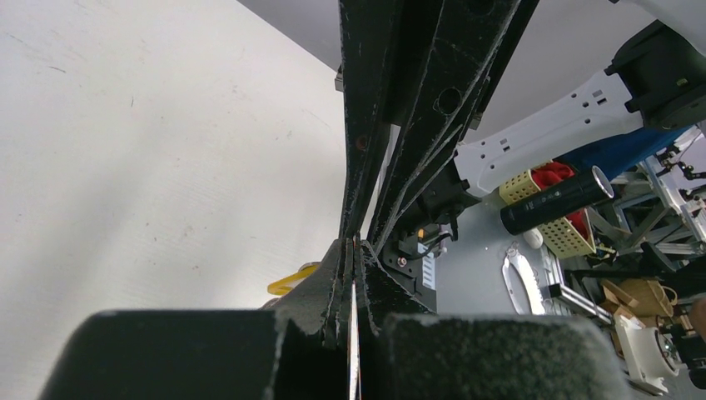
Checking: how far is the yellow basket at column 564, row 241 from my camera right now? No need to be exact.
That's 35 inches.
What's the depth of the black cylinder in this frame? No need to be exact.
Depth: 27 inches.
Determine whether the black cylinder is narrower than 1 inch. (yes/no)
no
